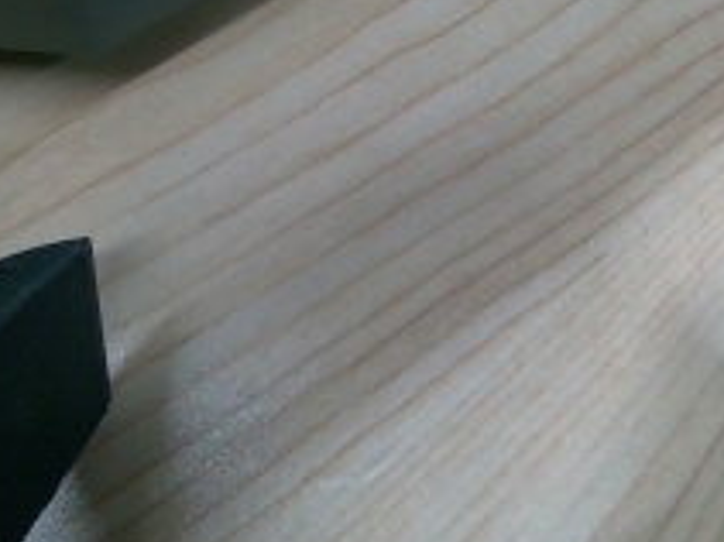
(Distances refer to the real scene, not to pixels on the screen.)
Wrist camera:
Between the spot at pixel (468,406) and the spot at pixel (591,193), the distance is five centimetres.
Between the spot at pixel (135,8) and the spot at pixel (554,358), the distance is ten centimetres.
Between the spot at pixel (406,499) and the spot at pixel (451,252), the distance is five centimetres.
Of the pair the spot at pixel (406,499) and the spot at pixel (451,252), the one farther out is the spot at pixel (451,252).
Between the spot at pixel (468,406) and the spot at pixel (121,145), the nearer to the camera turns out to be the spot at pixel (468,406).
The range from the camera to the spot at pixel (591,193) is fifteen centimetres.
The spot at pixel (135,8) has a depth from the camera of fourteen centimetres.
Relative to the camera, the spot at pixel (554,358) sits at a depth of fourteen centimetres.
